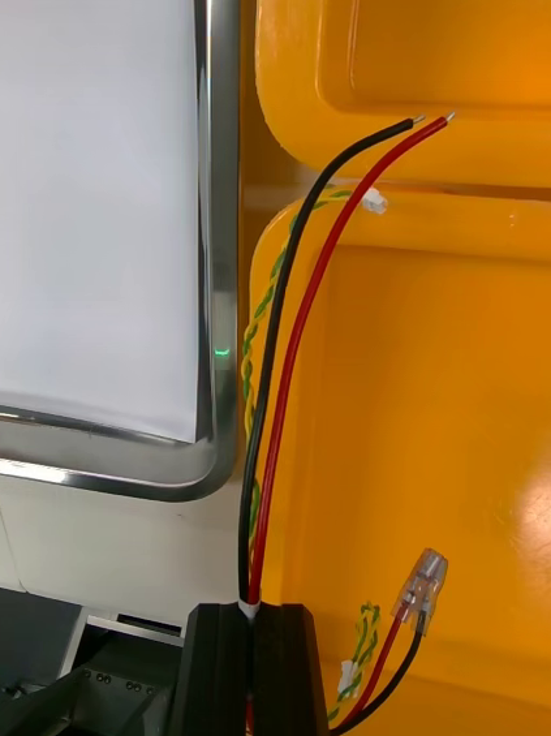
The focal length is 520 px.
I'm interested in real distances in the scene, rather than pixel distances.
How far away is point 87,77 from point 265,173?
0.08 metres

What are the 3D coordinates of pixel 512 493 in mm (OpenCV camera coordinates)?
(110, 58, 243)

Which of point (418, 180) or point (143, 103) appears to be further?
point (143, 103)

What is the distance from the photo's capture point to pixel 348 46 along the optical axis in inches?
6.94

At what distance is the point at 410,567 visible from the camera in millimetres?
273

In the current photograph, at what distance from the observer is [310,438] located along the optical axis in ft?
0.81

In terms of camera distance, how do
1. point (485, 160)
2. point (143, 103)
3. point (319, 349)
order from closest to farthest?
point (485, 160), point (143, 103), point (319, 349)

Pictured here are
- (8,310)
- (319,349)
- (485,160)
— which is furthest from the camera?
(8,310)

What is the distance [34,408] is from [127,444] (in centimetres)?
5.9

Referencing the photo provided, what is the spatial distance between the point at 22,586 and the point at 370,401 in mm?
284

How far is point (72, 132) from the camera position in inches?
8.04

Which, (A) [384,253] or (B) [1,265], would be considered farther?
(B) [1,265]

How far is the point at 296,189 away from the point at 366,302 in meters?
0.05

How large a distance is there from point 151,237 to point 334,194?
107 mm

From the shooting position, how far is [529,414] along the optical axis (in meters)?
0.23

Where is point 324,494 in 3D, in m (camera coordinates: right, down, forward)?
(0.025, 0.064, 0.263)

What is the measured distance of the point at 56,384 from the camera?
0.26 meters

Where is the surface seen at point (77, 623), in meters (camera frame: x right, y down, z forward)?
(-0.247, 0.320, 0.627)

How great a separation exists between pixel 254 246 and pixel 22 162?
10.6 cm

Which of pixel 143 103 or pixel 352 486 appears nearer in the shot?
pixel 143 103

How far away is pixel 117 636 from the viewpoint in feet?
1.98

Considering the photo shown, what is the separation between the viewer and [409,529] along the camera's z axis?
0.861ft

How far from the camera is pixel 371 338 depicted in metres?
0.22
